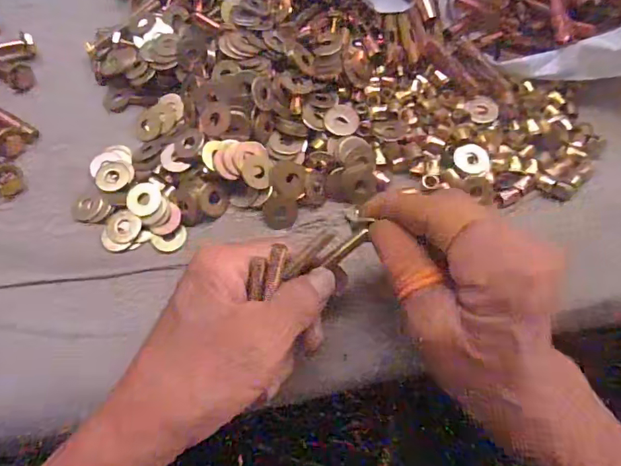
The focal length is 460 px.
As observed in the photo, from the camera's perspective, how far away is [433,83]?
1.045ft

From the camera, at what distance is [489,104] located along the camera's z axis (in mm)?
312

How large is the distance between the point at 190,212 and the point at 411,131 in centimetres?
14.9

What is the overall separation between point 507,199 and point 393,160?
0.234ft

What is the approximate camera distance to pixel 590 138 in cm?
30.8

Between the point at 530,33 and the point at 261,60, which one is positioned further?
the point at 530,33

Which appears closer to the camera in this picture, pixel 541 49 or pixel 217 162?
pixel 217 162

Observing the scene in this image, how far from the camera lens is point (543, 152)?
0.992ft

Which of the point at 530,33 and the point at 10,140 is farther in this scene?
the point at 530,33

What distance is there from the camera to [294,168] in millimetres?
284

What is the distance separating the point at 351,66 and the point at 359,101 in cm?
2.5

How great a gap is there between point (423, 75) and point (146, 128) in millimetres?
194

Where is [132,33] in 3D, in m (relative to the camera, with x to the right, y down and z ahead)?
(-0.125, -0.141, 0.301)

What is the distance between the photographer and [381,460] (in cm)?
33.9

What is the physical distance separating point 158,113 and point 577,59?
10.84 inches

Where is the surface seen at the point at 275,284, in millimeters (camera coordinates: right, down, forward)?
(-17, 23, 213)

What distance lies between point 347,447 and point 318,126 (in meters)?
0.225

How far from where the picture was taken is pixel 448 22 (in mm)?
328

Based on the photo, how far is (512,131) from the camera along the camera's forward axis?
30.6cm

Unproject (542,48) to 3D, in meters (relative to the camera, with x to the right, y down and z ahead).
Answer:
(0.151, -0.124, 0.312)

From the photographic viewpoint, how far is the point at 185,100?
294 millimetres
